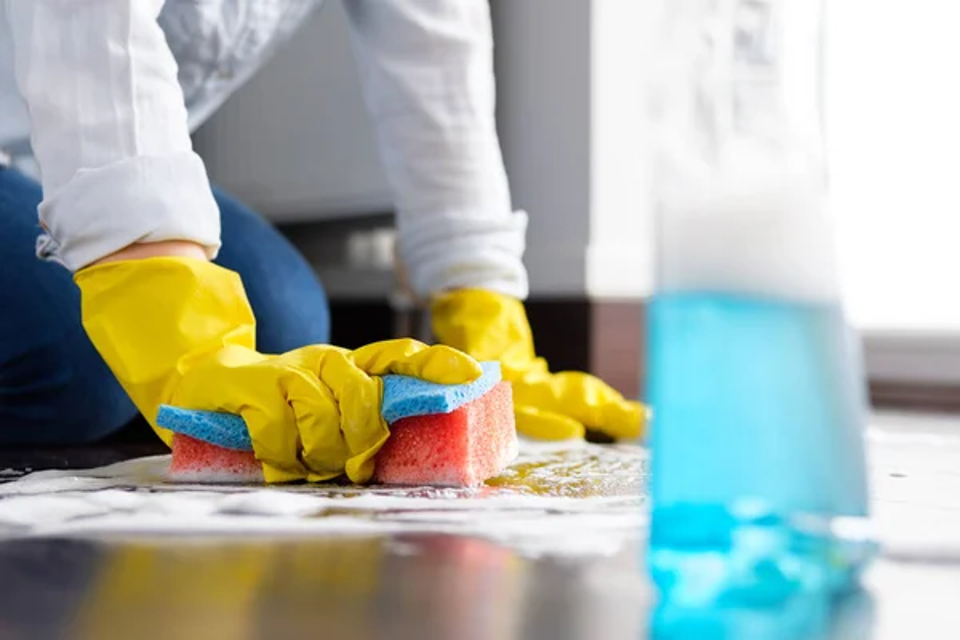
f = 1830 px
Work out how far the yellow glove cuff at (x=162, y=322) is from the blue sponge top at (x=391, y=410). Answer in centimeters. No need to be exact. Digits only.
14
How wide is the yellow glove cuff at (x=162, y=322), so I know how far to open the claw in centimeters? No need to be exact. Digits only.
9
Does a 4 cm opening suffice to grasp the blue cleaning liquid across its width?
No.
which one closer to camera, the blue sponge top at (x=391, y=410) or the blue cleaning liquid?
blue cleaning liquid
